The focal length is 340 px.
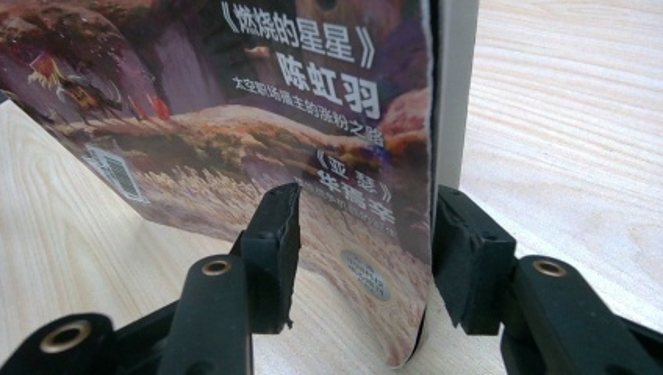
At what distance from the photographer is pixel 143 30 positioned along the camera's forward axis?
0.085 m

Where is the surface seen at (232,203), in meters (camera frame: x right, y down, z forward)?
(-0.045, 0.008, 0.155)

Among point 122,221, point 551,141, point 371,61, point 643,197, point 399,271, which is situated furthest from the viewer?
point 122,221

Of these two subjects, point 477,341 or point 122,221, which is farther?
point 122,221

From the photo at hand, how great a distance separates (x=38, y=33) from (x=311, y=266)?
0.427 ft

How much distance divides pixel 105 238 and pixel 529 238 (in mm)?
242

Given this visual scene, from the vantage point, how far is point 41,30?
98mm

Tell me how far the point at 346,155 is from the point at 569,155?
161 mm

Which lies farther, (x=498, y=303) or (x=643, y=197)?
(x=643, y=197)

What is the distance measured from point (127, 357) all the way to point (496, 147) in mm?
193

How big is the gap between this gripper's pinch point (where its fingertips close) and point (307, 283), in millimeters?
70

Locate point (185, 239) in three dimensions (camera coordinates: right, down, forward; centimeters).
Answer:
(-8.6, 3.1, 20.0)

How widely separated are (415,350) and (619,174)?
0.133 metres

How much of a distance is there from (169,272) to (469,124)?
0.643 ft

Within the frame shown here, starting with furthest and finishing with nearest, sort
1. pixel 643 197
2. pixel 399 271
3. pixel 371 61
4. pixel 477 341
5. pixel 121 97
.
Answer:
pixel 643 197, pixel 477 341, pixel 121 97, pixel 399 271, pixel 371 61

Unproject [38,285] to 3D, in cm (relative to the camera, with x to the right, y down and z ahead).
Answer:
(-17.6, 5.9, 20.2)

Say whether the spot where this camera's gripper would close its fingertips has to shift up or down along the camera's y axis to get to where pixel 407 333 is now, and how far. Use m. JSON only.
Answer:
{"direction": "down", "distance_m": 0.045}

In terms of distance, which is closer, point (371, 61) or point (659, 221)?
point (371, 61)

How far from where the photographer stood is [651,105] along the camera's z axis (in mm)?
187

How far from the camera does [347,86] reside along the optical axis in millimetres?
63

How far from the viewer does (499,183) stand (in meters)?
0.177

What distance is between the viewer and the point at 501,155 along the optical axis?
188 millimetres

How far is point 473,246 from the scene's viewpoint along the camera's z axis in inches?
2.79

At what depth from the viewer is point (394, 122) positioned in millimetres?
60

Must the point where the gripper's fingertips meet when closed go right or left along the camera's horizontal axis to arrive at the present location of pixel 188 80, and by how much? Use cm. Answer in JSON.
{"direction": "left", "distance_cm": 4.7}

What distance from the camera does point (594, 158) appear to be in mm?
174

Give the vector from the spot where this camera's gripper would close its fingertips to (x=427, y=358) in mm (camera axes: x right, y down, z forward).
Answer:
(30, 62, 23)
